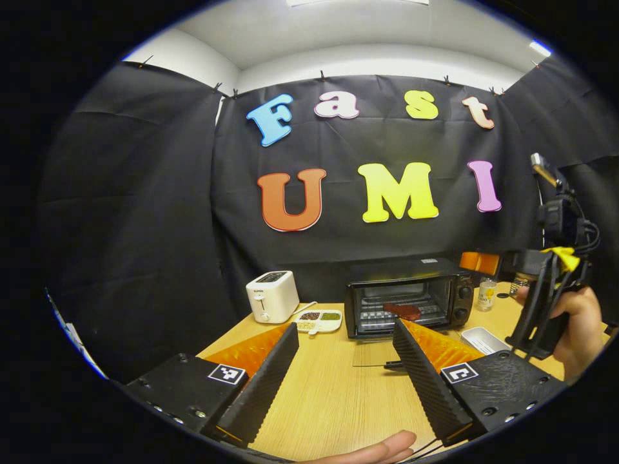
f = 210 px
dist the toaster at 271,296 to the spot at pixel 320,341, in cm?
21.7
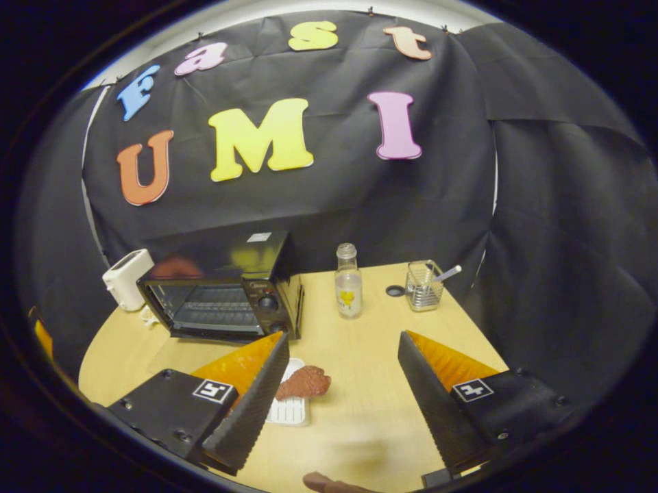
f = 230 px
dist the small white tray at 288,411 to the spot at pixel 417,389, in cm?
26.2
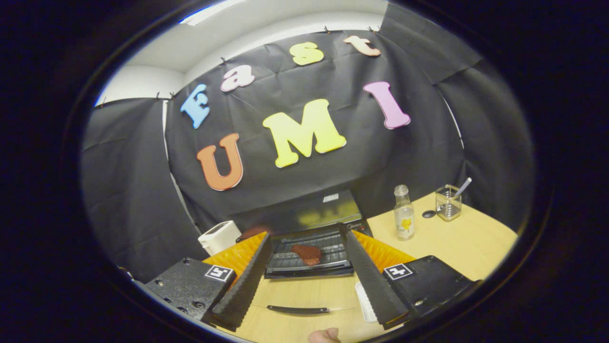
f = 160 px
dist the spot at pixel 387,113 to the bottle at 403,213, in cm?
56.6
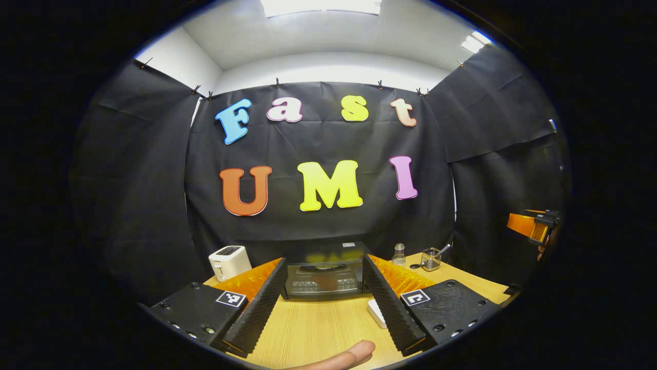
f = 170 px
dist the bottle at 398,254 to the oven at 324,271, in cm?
29.6
